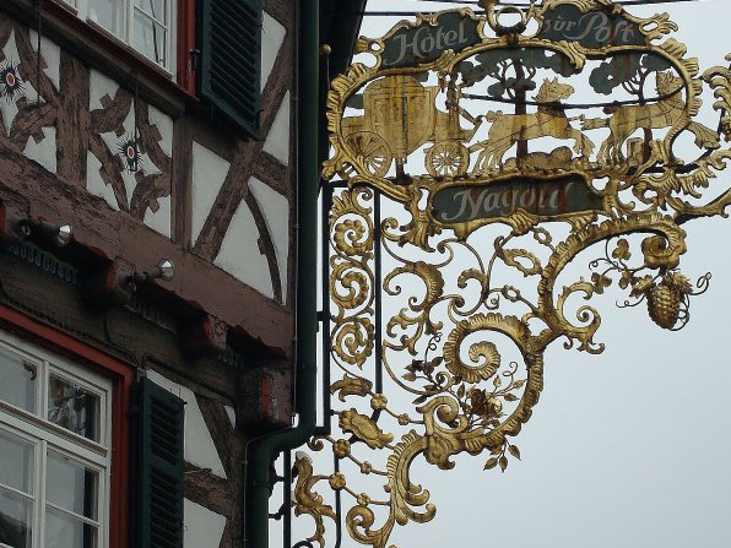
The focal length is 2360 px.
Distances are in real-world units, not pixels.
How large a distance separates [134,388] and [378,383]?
1697 mm

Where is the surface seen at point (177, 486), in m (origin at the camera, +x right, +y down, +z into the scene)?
(-0.89, 1.01, 11.19)

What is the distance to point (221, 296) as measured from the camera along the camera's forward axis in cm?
1189

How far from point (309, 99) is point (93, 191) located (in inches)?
92.5

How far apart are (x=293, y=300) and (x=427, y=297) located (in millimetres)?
711

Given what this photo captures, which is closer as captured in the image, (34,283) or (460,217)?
(34,283)

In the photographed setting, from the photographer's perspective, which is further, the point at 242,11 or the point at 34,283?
the point at 242,11

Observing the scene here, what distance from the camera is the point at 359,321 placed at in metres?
12.6

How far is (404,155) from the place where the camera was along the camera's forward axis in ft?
42.4

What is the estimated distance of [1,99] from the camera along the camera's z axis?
10640mm

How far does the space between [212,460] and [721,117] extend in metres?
3.33

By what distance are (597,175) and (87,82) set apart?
2.91 meters

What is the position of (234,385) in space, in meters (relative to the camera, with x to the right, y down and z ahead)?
(-0.67, 0.57, 12.04)

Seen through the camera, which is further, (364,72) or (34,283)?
(364,72)

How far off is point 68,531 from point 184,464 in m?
0.93

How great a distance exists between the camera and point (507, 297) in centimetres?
1245

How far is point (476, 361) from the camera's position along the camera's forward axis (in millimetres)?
12357

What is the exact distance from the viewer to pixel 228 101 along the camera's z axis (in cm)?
1231

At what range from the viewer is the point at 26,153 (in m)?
10.7

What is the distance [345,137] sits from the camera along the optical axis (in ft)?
42.6

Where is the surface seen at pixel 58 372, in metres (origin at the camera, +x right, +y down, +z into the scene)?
(-1.41, 0.45, 10.82)
